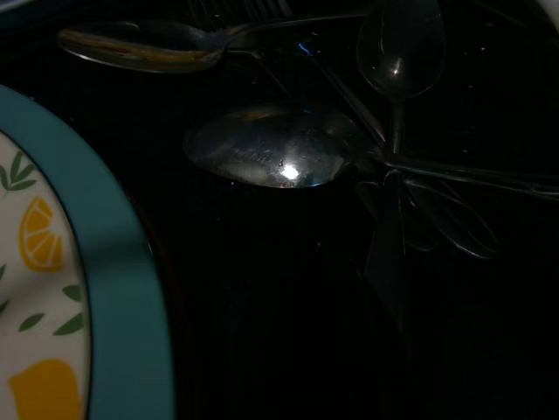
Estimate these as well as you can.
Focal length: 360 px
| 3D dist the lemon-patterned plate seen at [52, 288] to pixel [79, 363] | 0.7 inches. |
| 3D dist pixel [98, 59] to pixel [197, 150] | 2.0 inches. |
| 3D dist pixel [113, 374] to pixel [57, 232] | 1.4 inches. |
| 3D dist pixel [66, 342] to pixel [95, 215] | 1.1 inches. |
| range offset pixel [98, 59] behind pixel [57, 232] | 1.4 inches. |
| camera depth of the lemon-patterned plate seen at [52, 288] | 3.1 inches. |
